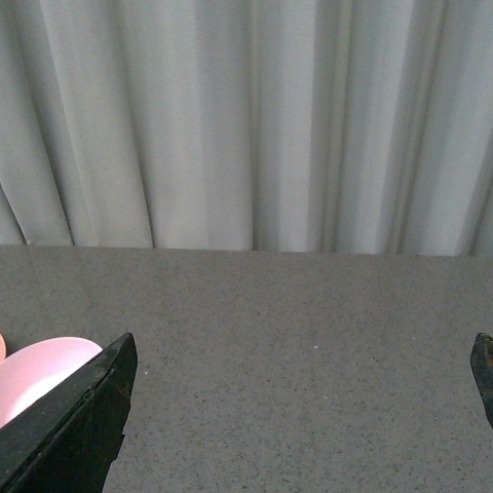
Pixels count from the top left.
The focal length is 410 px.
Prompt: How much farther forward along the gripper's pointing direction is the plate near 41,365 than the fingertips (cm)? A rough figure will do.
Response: I'd say 24 cm.

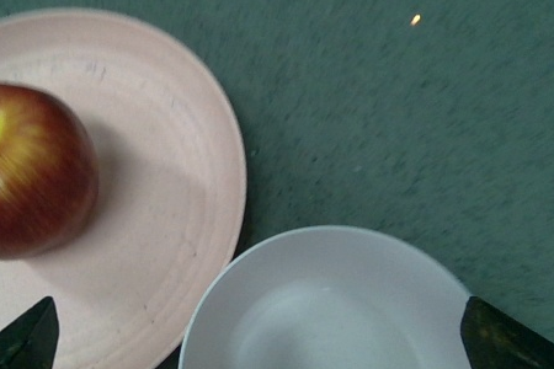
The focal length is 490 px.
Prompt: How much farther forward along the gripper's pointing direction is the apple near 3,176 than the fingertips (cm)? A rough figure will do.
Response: I'd say 9 cm.

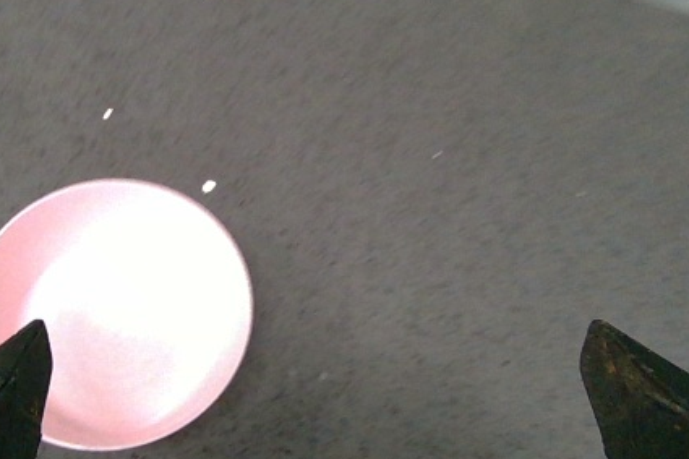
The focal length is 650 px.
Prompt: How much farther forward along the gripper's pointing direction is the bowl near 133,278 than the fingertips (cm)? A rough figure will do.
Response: I'd say 19 cm.

